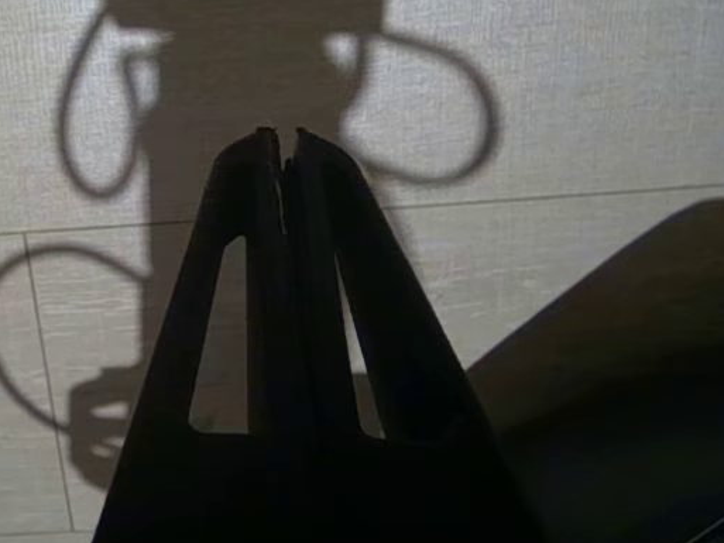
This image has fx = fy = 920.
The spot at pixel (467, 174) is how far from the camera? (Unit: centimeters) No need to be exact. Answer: 48 cm
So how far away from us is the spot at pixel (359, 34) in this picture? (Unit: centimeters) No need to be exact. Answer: 44 cm
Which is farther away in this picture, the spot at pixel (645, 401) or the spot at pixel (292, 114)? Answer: The spot at pixel (645, 401)
